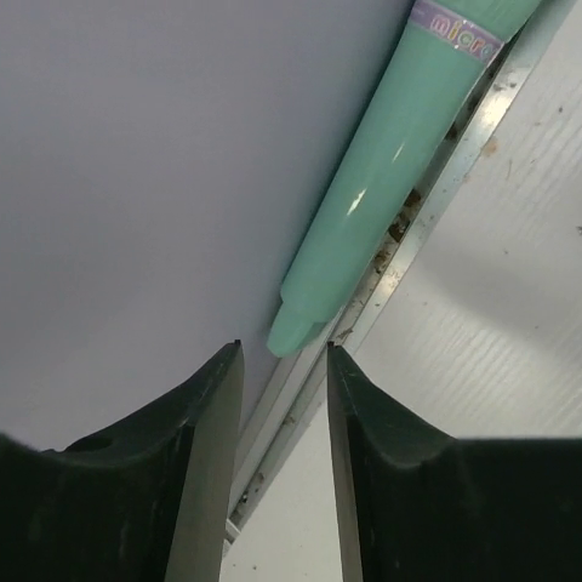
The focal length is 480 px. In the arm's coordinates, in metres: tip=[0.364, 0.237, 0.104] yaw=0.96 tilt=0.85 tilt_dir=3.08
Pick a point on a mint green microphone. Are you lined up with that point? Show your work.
Mint green microphone: at (381, 182)
Going straight down, the gripper lands at: (386, 308)
Error right in the image ~ 0.001 m
Error up in the image ~ 0.057 m
Image right, in the arm's axes = (cos(yaw), sin(yaw)) = (cos(0.96), sin(0.96)) = (0.574, 0.819)
Image up, in the arm's axes = (-sin(yaw), cos(yaw)) = (-0.819, 0.574)
Move = error right * image right + error up * image up = 0.001 * (0.574, 0.819) + 0.057 * (-0.819, 0.574) = (-0.046, 0.034) m
Target = tip + move = (0.364, 0.237) + (-0.046, 0.034) = (0.318, 0.271) m
Length of the move = sqrt((-0.046)**2 + 0.034**2) = 0.057 m
Lined up (within 0.02 m)? 0.057 >= 0.02, so no
